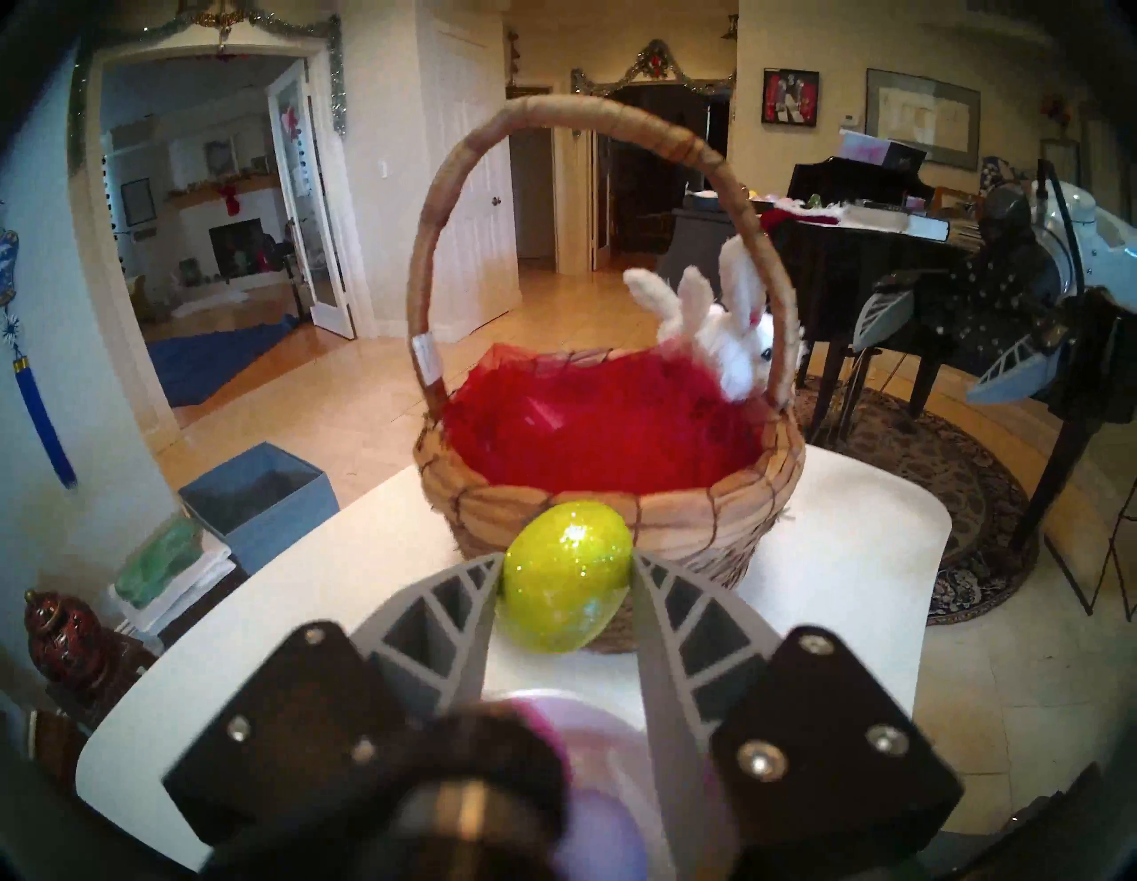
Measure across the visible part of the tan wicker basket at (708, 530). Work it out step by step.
Real span ≈ 22.6 cm
Edges: (407, 313), (796, 358)
Span in the image = √((796 − 407)² + (358 − 313)²) = 392 px
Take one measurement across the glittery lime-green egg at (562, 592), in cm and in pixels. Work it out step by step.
Real span ≈ 4.2 cm
Edges: (553, 651), (578, 501)
Span in the image = √((578 − 553)² + (651 − 501)²) = 152 px
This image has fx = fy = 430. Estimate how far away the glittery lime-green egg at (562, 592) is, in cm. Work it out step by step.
Depth = focal length × real span ÷ span in the image = 430 × 4.2 ÷ 152 = 11.9 cm
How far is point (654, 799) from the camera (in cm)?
16.9
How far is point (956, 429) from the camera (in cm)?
189.2
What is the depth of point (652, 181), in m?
4.23
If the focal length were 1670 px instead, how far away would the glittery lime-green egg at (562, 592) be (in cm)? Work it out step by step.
Depth = focal length × real span ÷ span in the image = 1670 × 4.2 ÷ 152 = 46.1 cm
